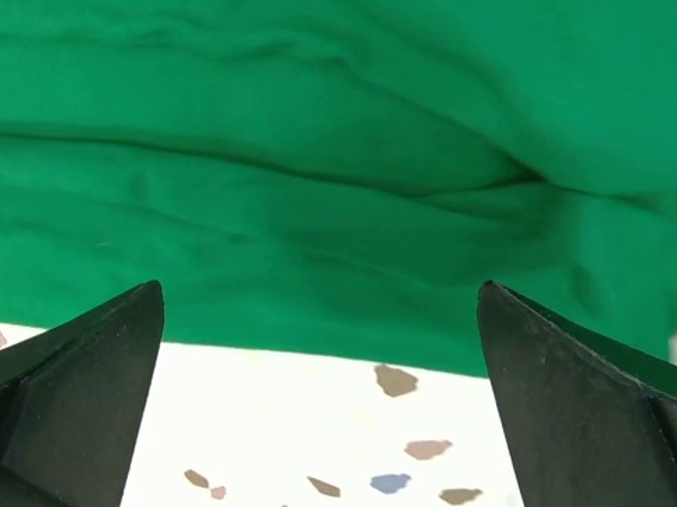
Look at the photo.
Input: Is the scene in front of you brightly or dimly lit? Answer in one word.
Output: Brightly
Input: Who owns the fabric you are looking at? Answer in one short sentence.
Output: I can't tell who owns it from a photo.
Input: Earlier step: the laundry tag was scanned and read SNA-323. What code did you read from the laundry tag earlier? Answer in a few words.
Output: It was SNA-323.
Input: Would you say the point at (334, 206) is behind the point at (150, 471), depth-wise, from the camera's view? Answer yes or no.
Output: No.
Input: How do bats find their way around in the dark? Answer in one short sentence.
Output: Many bats use echolocation, listening for the echoes of their calls.
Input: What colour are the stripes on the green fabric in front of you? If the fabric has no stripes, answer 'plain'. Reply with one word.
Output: Plain
